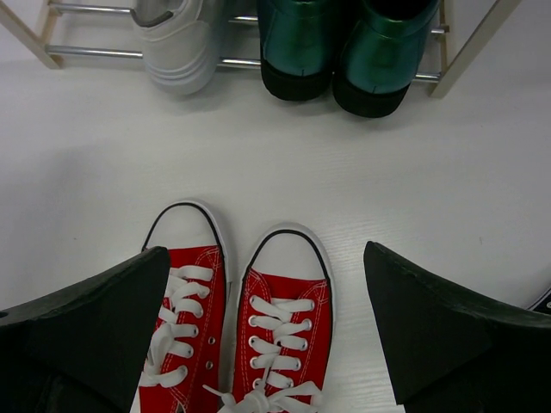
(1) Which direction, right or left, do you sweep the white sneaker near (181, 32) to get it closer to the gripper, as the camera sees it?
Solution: right
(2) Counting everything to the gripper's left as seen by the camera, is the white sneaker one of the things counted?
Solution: yes
